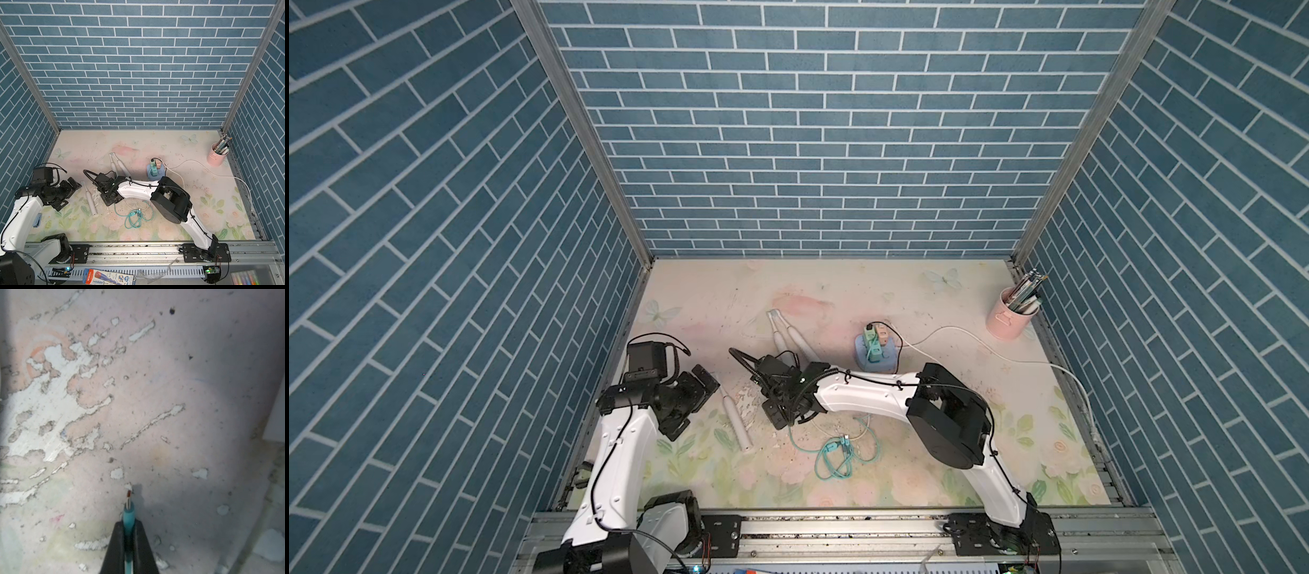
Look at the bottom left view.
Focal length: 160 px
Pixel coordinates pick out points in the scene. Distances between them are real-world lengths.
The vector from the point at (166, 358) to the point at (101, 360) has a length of 1.5 in.
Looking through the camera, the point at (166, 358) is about 3.7 in away.
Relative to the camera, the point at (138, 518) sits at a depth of 3.7 in.
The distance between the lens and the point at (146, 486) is 3.7 in.
